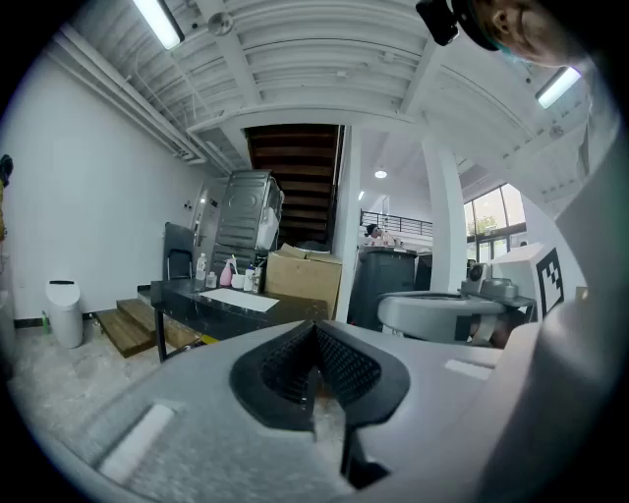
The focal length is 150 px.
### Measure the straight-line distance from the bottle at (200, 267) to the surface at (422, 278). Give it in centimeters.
About 207 centimeters

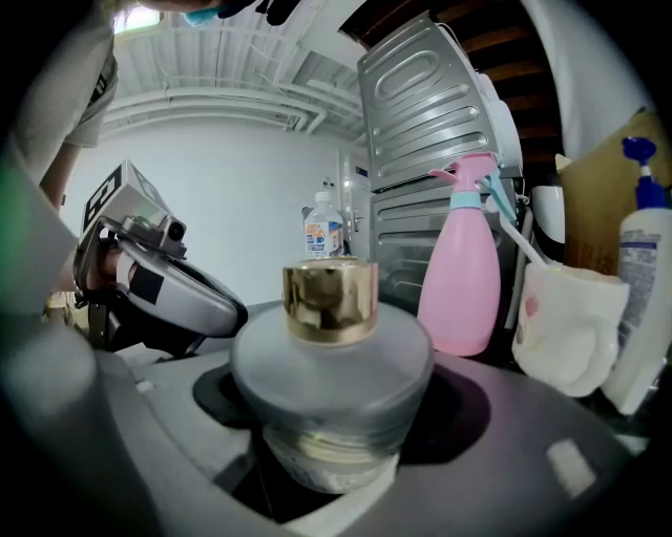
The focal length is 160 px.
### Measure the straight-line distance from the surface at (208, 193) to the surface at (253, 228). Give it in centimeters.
About 61 centimeters

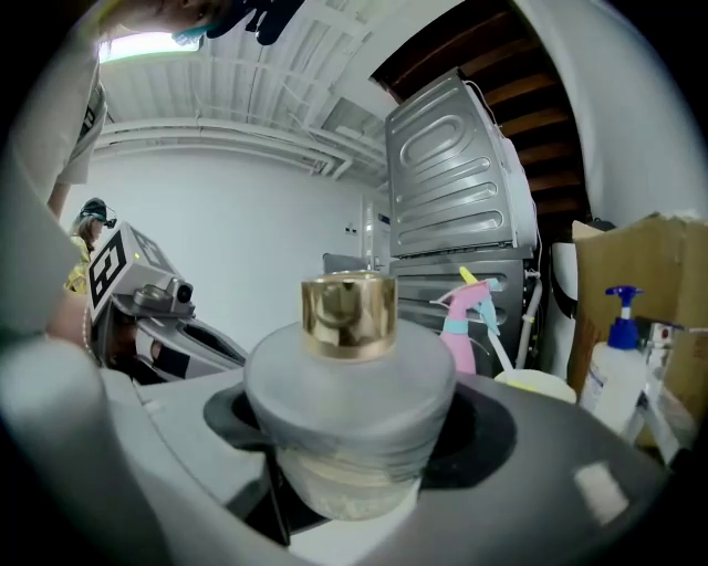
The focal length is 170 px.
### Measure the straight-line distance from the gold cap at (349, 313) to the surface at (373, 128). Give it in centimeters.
About 225 centimeters

